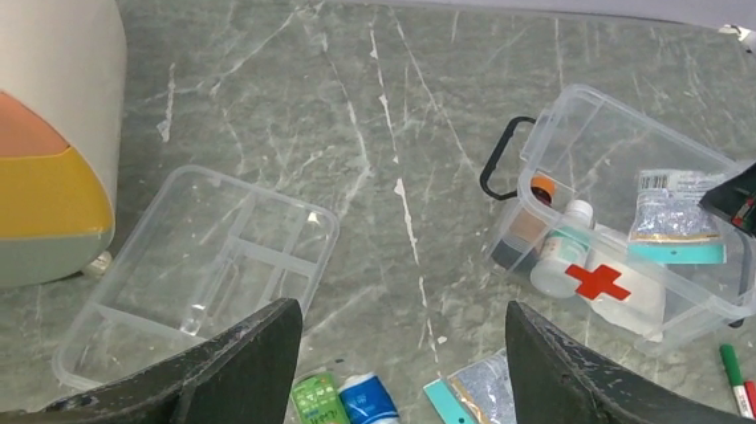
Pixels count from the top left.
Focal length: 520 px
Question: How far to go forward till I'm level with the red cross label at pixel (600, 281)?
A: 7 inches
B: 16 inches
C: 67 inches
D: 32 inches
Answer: A: 7 inches

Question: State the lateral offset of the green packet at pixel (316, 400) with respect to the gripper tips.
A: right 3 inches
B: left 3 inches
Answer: B: left 3 inches

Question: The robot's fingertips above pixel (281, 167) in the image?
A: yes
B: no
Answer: B: no

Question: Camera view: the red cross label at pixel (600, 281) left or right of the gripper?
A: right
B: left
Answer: A: right

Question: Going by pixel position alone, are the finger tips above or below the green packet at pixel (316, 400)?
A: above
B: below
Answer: A: above

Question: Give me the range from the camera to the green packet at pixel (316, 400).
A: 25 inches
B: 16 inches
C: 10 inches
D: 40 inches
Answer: B: 16 inches

